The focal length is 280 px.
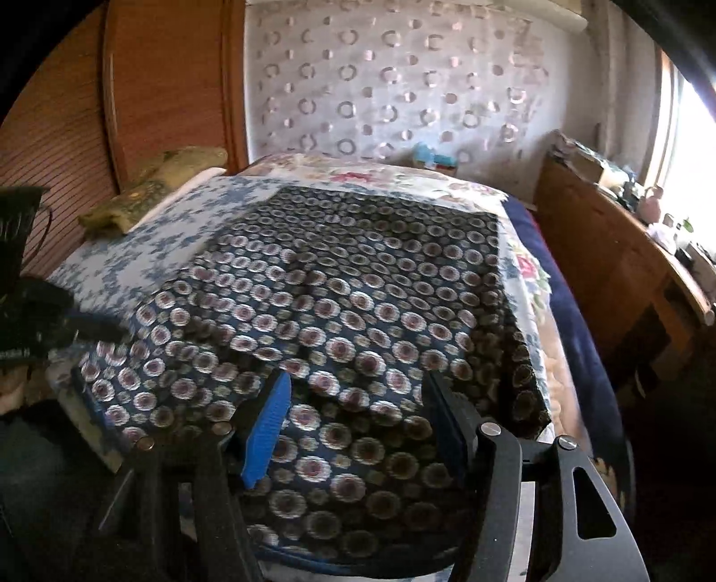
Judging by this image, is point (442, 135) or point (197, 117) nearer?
point (197, 117)

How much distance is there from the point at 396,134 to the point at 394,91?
1.157ft

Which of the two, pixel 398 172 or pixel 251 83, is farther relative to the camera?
pixel 251 83

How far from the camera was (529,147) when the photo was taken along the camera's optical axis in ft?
5.242

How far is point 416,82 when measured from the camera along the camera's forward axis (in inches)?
58.71

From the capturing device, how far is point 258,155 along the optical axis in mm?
2121

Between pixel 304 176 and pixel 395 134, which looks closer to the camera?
pixel 304 176

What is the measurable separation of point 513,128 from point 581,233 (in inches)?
39.00

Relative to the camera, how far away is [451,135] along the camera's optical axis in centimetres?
172.5

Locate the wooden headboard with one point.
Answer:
[170,90]

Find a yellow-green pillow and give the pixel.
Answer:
[152, 188]

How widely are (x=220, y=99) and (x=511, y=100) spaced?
75.34 inches

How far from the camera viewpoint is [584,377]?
1.635 ft

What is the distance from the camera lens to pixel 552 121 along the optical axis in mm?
1376

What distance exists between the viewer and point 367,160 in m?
2.004

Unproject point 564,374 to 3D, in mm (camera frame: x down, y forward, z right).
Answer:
(165, 517, 505)

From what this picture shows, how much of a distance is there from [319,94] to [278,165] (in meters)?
0.965

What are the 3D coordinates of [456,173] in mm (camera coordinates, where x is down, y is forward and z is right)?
(-1039, 1913, 798)

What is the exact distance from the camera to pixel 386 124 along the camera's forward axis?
5.836 feet
